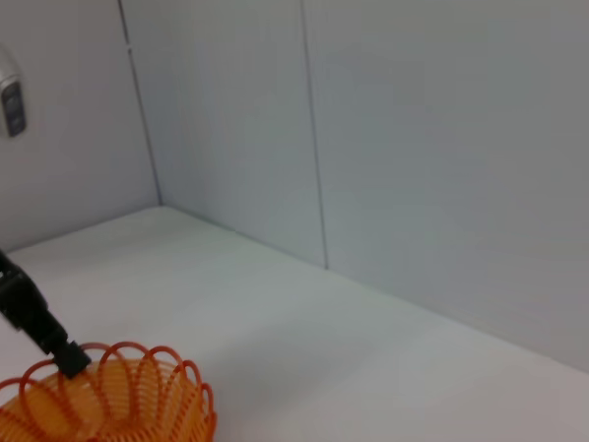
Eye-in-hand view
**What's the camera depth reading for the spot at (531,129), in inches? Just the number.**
15.6

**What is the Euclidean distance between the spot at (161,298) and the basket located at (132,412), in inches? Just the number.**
9.0

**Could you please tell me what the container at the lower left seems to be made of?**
It seems to be made of plastic.

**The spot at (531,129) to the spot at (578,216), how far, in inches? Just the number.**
2.5

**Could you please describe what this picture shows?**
An orange basket with a looped rim sits on a plain white surface in front of pale grey panels, with a dark gripper finger reaching in from the left.

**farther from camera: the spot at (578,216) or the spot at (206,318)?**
spot at (206,318)

